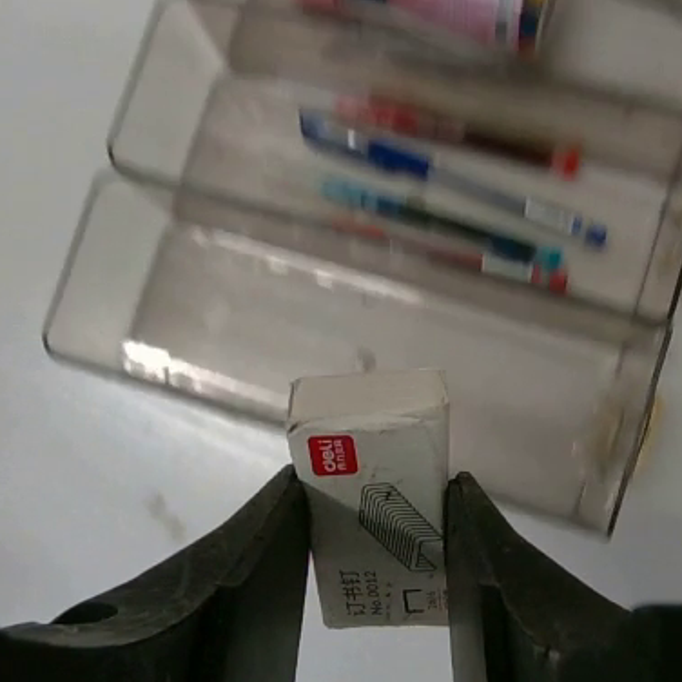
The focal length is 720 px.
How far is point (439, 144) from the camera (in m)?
0.325
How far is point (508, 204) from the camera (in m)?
0.320
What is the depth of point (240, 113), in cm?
33.7
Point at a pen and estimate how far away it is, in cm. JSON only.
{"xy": [327, 135], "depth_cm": 32.8}
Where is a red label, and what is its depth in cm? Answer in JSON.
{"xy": [331, 452], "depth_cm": 13.2}
